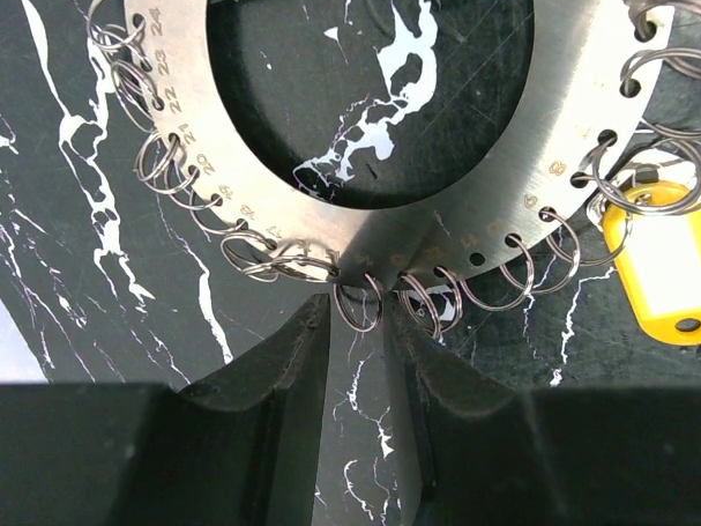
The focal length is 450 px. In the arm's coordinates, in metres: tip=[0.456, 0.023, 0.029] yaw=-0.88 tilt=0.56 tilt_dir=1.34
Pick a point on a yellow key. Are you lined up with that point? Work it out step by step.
Yellow key: pixel (676, 276)
Going straight down, the gripper lands at: (363, 295)
Offset right in the picture ≈ 0.086 m
Offset up in the picture ≈ 0.027 m
Picture right, in the arm's axes = (cos(yaw), sin(yaw)) = (cos(-0.88), sin(-0.88)) = (0.637, -0.771)
Picture up, in the arm's axes = (-sin(yaw), cos(yaw)) = (0.771, 0.637)
Move = offset right × picture right + offset up × picture up = 0.086 × (0.637, -0.771) + 0.027 × (0.771, 0.637) = (0.076, -0.049) m
Target = tip + move = (0.456, 0.023) + (0.076, -0.049) = (0.532, -0.026) m
Distance to move = √(0.076² + (-0.049)²) = 0.090 m
Lined up (within 0.02 m)? 0.090 ≥ 0.02, so no
